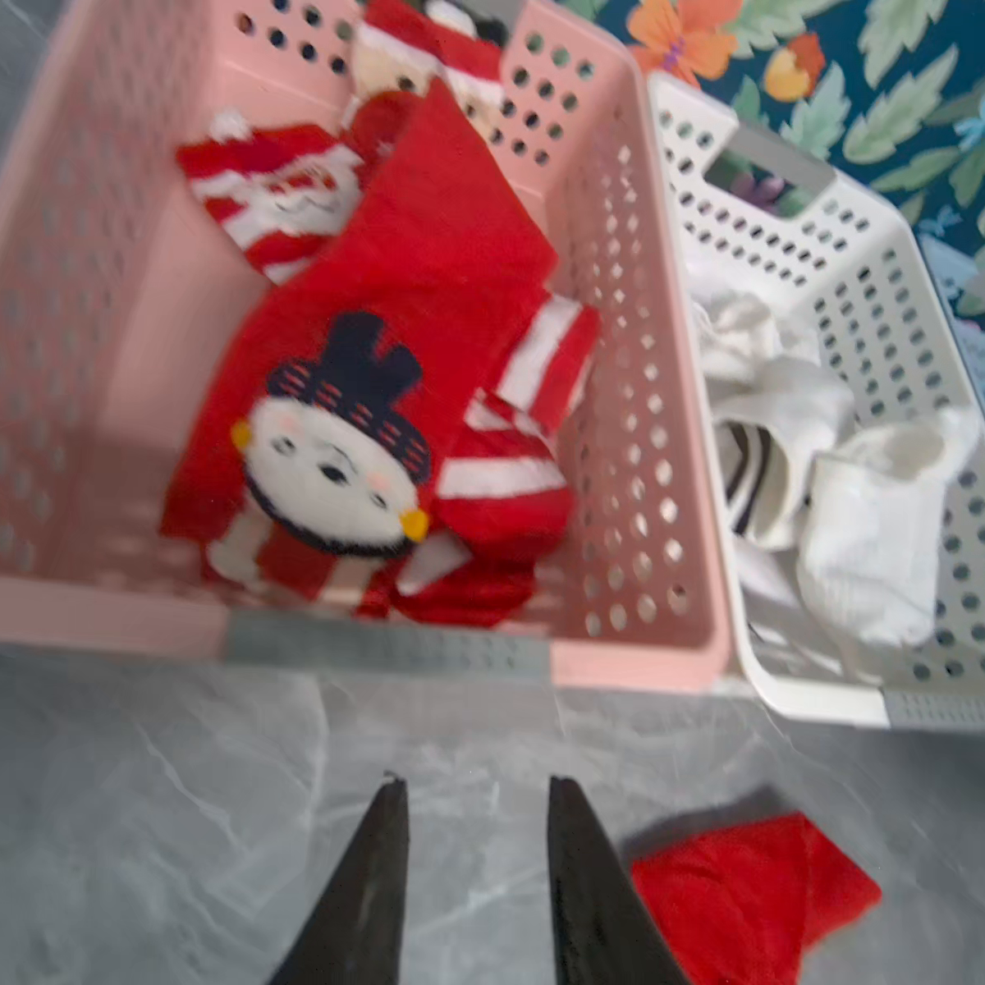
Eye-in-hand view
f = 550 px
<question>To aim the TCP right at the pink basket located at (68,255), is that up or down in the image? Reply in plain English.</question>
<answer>Move the hand up.</answer>
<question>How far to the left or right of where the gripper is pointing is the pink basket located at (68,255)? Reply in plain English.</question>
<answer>About 123 mm to the left, I think.</answer>
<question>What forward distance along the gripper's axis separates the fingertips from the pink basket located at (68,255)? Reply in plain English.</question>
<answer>It's 111 mm.</answer>
